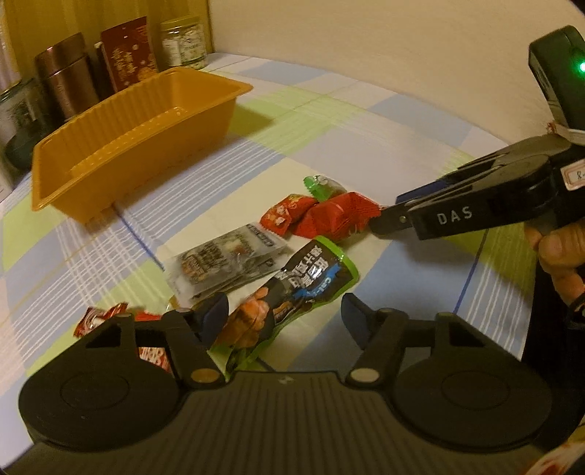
If the green-edged dark packet at pixel <320, 273> is dragged toward the brown canister at pixel <74, 90>, which side of the green-edged dark packet at pixel <320, 273> leads, left or right?
1) right 2) left
2
Looking from the camera, on which side of the small red candy at pixel <344, 215> would you find the brown canister at pixel <74, 90>, left or right?
1) right 2) left
2
If objects were handed over in order from the top of the image to the bottom, which of the brown canister at pixel <74, 90> or the small red candy at pixel <344, 215> would be handed over last?
1) the small red candy 2) the brown canister
1
Taking x to grow rightward, would the offset dx = x_centre - x_object for the orange tray at pixel <120, 151> be negative or positive?
1) negative 2) positive
2
Suppose a person claims the brown canister at pixel <74, 90> is farther from the lens than the green-edged dark packet at pixel <320, 273>. Is that person right or wrong?
1) wrong 2) right
2
